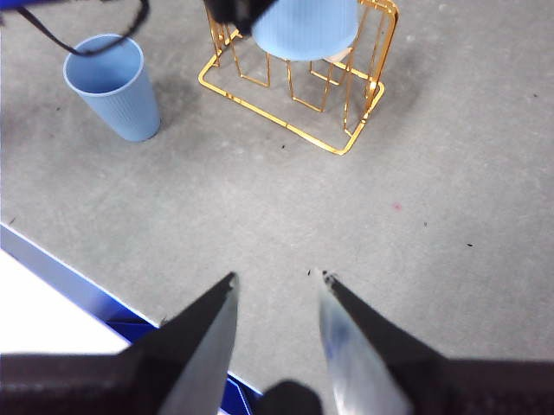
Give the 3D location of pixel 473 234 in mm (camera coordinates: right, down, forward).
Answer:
(218, 33, 449)

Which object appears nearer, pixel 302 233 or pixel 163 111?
pixel 302 233

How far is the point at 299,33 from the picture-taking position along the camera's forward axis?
12.10 inches

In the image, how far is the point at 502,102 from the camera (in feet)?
1.701

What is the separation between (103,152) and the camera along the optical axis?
48.7 centimetres

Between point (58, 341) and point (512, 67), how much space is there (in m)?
0.653

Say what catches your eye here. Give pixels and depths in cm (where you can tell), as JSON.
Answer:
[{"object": "blue strip", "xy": [76, 282]}, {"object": "held cup", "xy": [304, 26], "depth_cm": 30.3}, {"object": "standing cup", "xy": [112, 81], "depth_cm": 46.3}, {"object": "rack", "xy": [344, 152], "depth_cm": 48.8}]

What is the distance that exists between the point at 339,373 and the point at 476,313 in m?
0.371

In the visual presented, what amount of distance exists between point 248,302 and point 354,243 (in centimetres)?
13.6

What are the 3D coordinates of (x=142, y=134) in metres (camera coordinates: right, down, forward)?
(-0.173, -0.088, 0.480)

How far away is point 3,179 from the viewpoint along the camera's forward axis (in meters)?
0.471

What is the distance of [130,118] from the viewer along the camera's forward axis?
442 millimetres

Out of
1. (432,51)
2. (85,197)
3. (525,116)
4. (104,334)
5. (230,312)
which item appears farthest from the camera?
(432,51)

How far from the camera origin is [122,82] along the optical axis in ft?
1.537

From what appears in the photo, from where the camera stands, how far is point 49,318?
1.340 feet

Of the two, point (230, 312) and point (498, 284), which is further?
point (498, 284)

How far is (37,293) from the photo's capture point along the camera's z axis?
0.418 metres

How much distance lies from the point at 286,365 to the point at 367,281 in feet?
0.403
